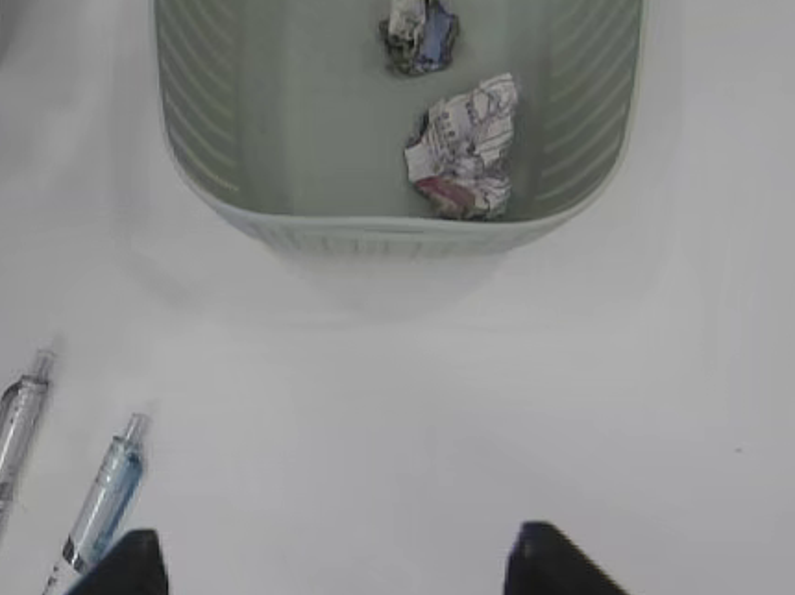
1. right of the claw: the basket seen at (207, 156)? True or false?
false
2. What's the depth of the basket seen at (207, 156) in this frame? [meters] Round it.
~0.32m
